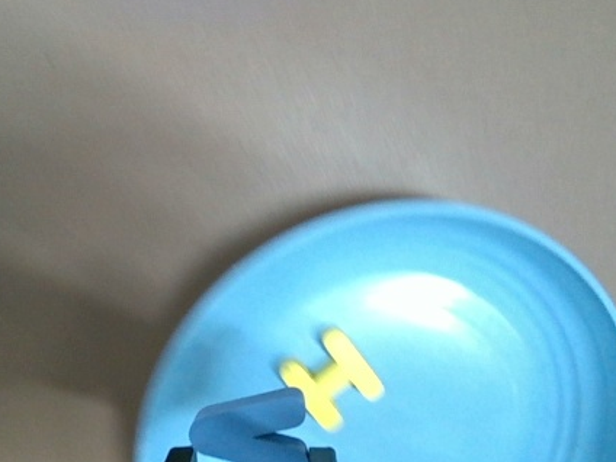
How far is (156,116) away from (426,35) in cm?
10.1

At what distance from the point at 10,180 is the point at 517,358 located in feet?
0.67

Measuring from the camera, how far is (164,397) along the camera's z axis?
192 mm

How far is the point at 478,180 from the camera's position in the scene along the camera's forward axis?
22.1cm

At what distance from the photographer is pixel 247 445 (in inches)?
5.55

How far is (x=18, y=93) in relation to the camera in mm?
187

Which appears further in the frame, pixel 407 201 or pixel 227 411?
pixel 407 201

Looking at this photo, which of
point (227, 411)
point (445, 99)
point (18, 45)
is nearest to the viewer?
point (227, 411)

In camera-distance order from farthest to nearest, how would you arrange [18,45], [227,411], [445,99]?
[445,99]
[18,45]
[227,411]

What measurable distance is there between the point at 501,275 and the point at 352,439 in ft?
0.29

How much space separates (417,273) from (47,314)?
0.14m

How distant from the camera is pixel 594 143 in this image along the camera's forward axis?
0.747 feet

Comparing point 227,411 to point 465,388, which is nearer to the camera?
point 227,411

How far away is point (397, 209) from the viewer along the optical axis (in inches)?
7.48

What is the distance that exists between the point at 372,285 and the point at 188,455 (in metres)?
0.10

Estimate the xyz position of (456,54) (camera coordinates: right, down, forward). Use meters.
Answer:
(0.054, -0.064, 0.212)

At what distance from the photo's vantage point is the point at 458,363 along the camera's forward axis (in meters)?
0.23

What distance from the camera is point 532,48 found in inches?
8.56

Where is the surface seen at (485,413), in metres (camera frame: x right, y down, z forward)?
(0.074, 0.076, 0.231)

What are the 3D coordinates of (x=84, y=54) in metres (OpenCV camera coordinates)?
(-0.075, -0.059, 0.189)

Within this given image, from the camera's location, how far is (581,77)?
22.3 centimetres

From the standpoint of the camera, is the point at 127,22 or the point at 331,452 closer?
the point at 331,452

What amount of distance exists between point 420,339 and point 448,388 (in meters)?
0.03
